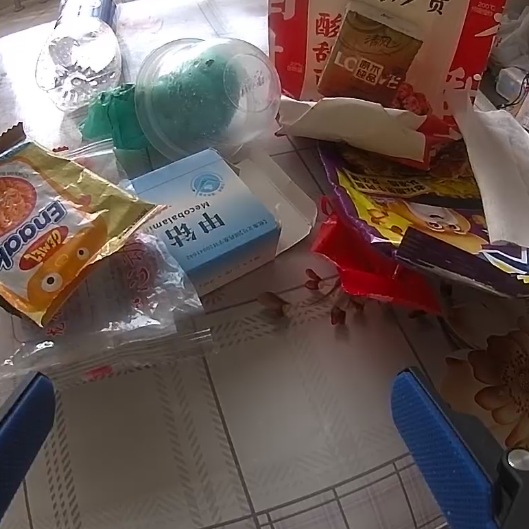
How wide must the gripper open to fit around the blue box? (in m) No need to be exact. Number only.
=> 0.08
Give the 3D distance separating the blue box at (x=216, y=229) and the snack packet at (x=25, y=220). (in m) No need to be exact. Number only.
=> 0.09
